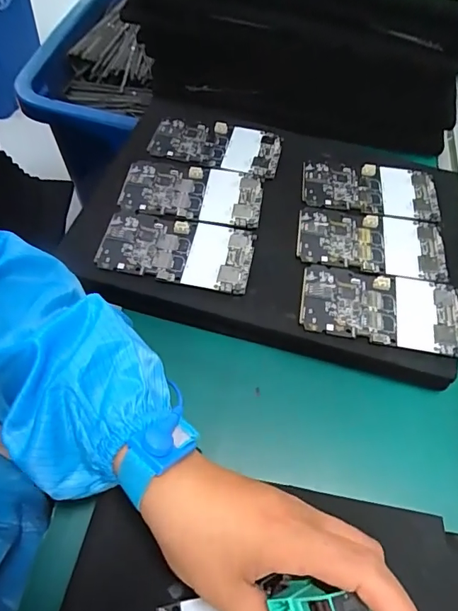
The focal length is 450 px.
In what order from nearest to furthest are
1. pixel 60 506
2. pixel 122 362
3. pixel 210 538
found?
pixel 210 538
pixel 122 362
pixel 60 506

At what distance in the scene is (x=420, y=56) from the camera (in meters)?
0.416

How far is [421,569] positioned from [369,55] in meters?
0.434

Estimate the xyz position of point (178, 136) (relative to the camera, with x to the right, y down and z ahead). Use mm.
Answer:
(-53, -174, 462)

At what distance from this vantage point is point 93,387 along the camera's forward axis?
0.257 metres

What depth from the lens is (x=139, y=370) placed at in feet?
0.901

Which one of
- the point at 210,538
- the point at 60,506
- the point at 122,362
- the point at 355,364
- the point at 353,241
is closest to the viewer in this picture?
the point at 210,538

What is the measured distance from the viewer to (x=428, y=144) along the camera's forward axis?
510mm

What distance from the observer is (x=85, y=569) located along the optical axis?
0.272m

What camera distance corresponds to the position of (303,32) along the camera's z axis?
43.5cm

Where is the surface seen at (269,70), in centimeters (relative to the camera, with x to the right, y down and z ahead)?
(4.3, -25.3, 48.1)

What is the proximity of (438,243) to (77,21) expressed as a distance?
697 millimetres

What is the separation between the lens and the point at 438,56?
41.0cm

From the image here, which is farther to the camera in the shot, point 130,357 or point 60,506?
point 60,506

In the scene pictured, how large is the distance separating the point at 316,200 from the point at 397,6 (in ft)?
0.580

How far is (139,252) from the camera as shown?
15.21 inches

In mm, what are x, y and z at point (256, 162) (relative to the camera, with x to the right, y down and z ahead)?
(28, -144, 451)

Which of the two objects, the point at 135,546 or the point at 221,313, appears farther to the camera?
the point at 221,313

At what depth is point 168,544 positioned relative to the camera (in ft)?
0.754

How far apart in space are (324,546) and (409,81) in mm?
421

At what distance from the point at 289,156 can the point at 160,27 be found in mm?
189

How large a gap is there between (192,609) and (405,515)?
0.146 metres

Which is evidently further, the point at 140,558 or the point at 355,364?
the point at 355,364
